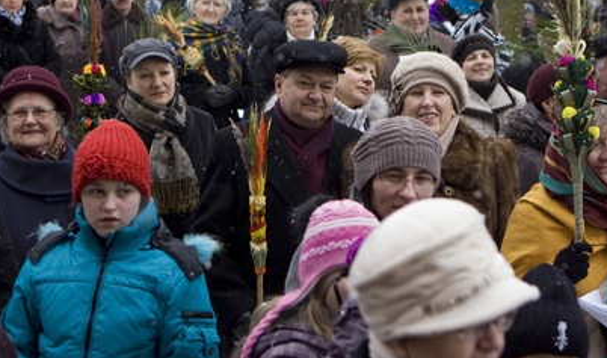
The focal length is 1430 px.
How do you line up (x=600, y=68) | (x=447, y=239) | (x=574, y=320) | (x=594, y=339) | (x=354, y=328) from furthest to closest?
1. (x=600, y=68)
2. (x=594, y=339)
3. (x=574, y=320)
4. (x=354, y=328)
5. (x=447, y=239)

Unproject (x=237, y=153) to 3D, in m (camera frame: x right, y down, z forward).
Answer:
(-0.26, -0.10, 5.73)

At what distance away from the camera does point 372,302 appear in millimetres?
2862

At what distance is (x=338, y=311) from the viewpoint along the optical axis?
3857 mm

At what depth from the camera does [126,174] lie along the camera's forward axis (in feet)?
15.8

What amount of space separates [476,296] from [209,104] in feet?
23.0

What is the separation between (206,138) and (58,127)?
1531mm

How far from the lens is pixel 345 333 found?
3467 mm

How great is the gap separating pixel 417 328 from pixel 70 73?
9024 mm

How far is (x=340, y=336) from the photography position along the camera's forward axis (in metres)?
3.48

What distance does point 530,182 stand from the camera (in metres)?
6.66

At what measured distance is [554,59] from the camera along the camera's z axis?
565 cm

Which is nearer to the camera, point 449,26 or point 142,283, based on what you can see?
point 142,283

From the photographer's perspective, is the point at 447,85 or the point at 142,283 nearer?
the point at 142,283

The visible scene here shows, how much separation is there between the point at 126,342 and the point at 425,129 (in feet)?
4.33

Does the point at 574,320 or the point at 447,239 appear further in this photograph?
the point at 574,320

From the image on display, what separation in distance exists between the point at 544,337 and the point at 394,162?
3.31 feet

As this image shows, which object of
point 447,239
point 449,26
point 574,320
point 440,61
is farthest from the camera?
point 449,26

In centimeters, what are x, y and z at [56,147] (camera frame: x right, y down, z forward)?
(-108, -14, 629)

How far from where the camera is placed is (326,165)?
5922mm

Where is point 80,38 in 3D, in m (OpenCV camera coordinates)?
(-1.84, -1.16, 11.88)

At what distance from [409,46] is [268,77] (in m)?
1.39

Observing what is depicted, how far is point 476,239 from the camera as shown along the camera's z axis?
2883 mm
